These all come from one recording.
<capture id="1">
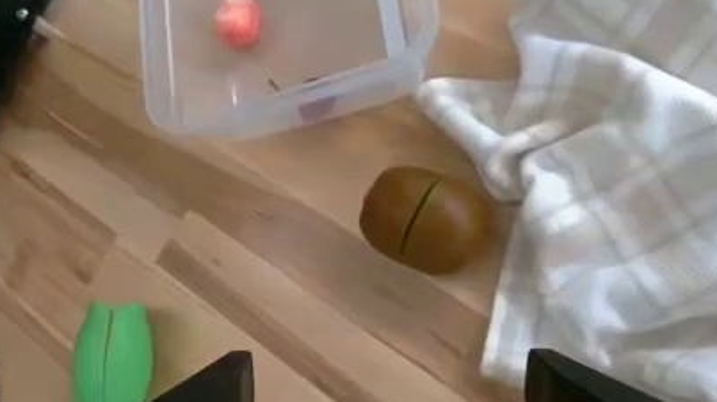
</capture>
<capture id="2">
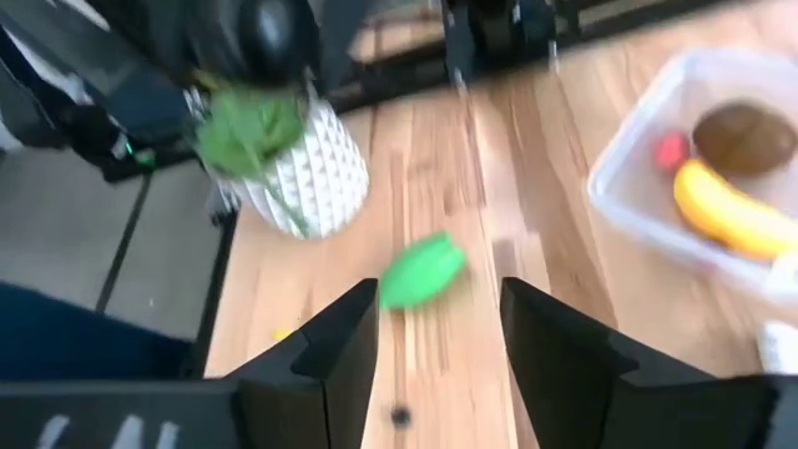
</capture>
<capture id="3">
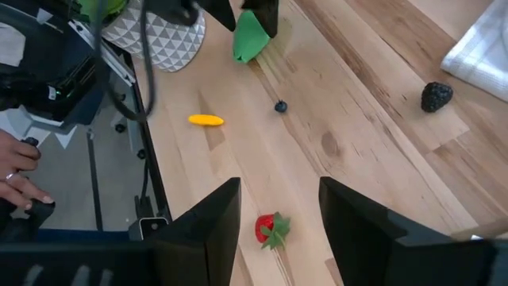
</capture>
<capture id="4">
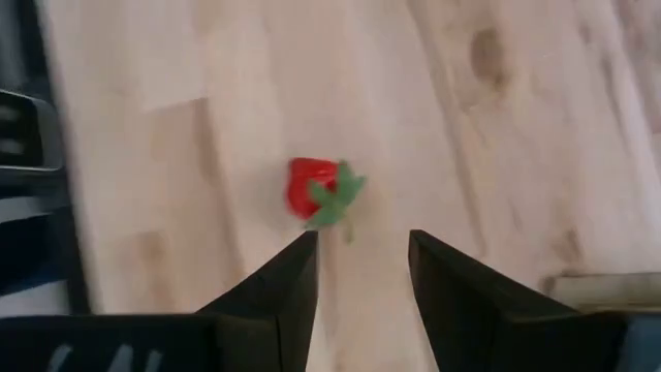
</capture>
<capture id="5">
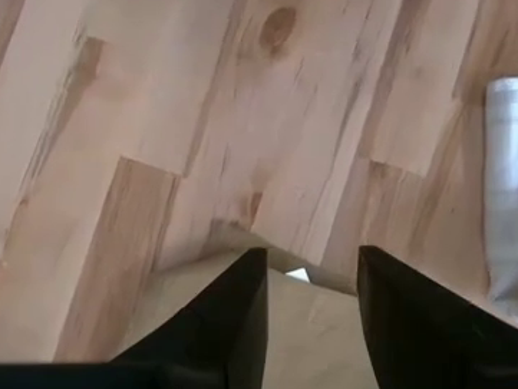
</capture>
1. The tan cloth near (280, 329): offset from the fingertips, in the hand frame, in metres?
Left: 0.007 m, down: 0.109 m and forward: 0.118 m.
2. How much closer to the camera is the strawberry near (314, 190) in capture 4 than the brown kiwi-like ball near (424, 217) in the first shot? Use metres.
0.137 m.
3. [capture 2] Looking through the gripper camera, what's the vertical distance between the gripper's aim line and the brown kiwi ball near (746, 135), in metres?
Up: 0.013 m.
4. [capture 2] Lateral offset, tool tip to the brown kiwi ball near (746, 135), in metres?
Right: 0.243 m.
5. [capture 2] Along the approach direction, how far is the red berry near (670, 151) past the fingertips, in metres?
0.247 m.
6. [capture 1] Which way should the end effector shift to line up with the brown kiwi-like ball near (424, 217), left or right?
Right.
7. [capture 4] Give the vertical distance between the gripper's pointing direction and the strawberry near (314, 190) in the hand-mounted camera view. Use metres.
Up: 0.001 m.
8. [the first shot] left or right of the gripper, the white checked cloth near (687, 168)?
Right.
